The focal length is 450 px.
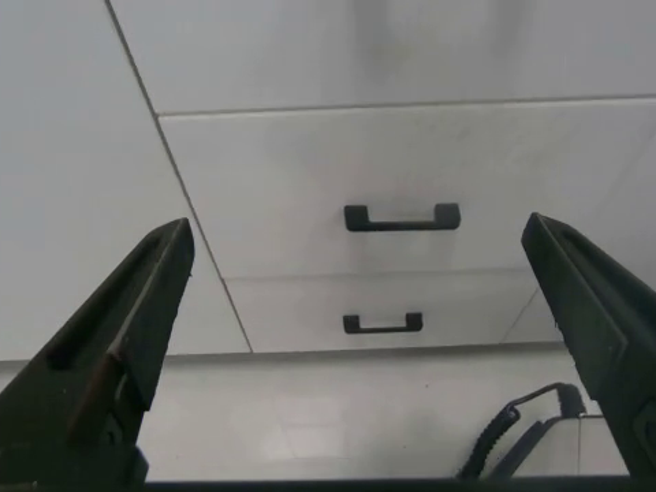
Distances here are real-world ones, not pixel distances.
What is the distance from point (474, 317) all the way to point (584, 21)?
408mm

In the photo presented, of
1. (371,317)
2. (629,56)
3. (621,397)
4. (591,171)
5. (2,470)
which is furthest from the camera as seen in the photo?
(371,317)

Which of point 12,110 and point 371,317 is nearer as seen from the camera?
point 12,110

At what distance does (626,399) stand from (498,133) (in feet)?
1.02

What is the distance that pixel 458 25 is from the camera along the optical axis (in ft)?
0.95

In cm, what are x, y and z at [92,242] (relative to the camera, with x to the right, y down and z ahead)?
(-24.4, -0.3, 45.9)

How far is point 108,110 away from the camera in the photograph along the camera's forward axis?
33.0 cm

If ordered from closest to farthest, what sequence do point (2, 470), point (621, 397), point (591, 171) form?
1. point (2, 470)
2. point (621, 397)
3. point (591, 171)

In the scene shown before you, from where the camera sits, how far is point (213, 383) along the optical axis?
2.492ft

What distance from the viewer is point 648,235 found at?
1.549ft

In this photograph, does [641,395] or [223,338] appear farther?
[223,338]

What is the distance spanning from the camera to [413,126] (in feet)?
1.15

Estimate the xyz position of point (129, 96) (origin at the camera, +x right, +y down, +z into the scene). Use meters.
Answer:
(-0.144, -0.108, 0.322)

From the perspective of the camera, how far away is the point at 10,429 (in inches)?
2.59

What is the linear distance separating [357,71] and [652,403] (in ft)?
0.92

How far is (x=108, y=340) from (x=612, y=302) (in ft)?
0.33

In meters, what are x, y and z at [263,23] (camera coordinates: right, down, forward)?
(-0.041, -0.141, 0.283)

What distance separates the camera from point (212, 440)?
71.7 centimetres

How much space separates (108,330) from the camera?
8.6cm

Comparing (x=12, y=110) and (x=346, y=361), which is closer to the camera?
(x=12, y=110)

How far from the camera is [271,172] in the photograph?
0.39 m

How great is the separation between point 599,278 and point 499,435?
2.177ft

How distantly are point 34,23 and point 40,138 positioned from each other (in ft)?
0.33
